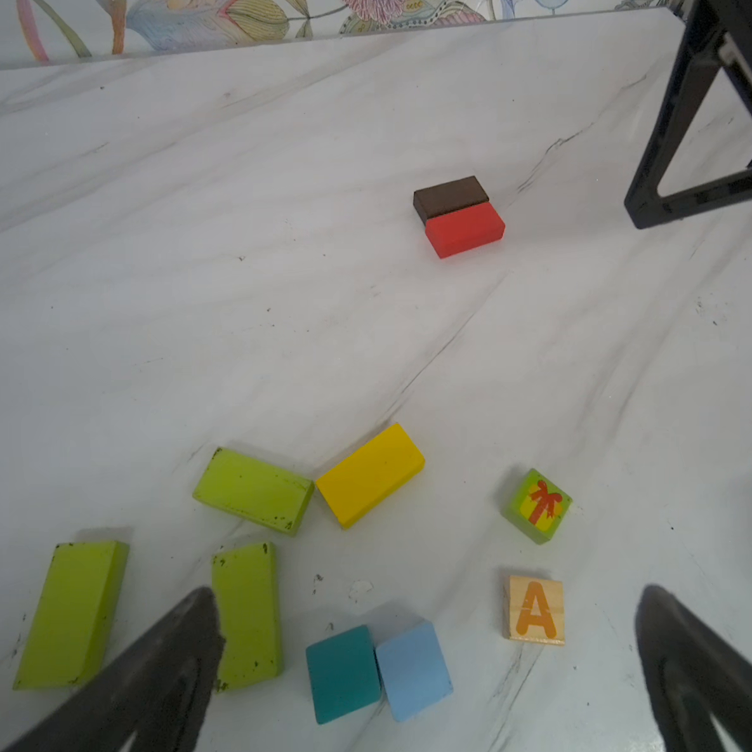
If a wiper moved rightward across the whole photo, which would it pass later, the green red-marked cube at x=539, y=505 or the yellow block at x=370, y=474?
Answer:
the green red-marked cube
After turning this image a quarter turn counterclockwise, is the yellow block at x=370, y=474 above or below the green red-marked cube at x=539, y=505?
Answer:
below
